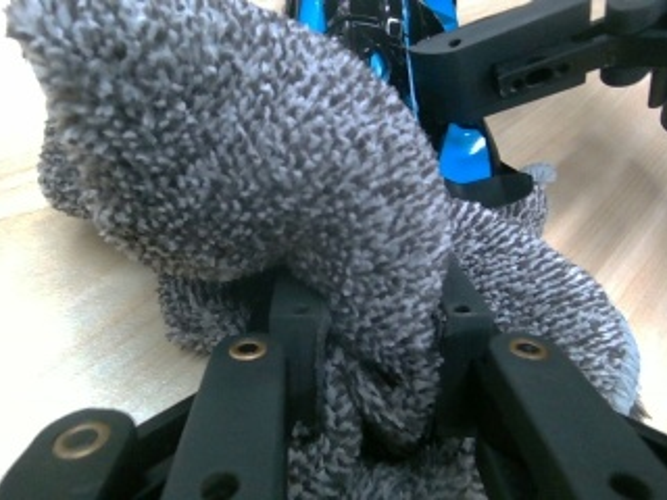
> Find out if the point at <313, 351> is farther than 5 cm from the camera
yes
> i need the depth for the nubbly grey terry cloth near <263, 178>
6.2 cm
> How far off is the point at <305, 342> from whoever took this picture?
6.8 cm
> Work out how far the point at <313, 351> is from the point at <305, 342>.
0.2 cm
